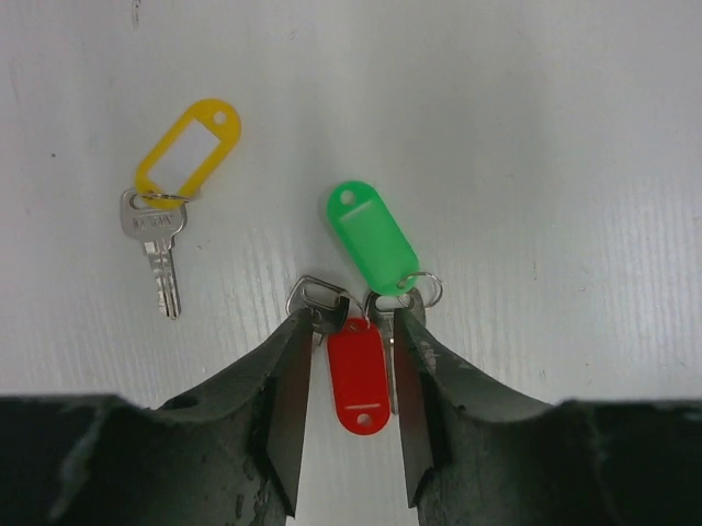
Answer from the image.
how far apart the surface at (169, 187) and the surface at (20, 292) 7.4 centimeters
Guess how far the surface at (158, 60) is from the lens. 16.4 centimeters
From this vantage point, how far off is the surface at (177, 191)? 16.6 centimeters
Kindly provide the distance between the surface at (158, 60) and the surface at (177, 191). 5.1 centimeters
